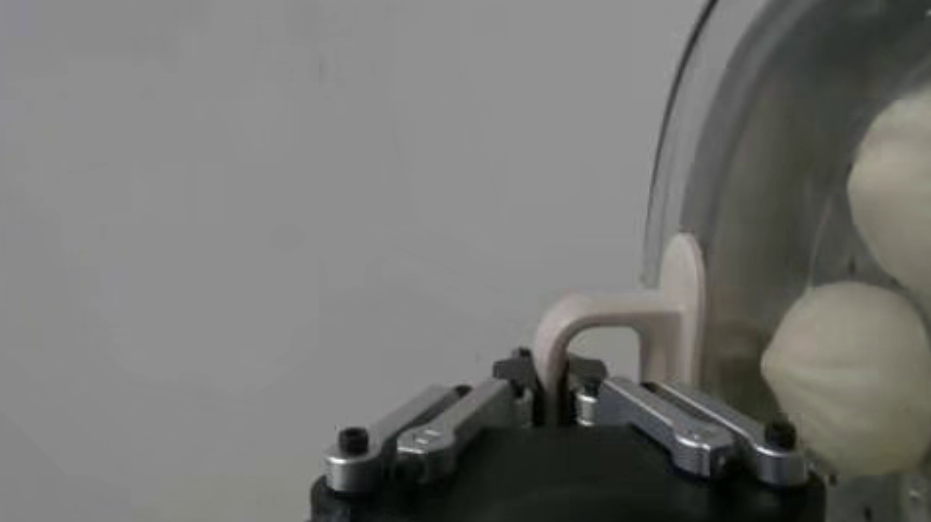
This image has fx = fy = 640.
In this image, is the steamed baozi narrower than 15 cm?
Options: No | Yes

Yes

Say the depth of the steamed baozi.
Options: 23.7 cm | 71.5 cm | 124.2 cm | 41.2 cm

23.7 cm

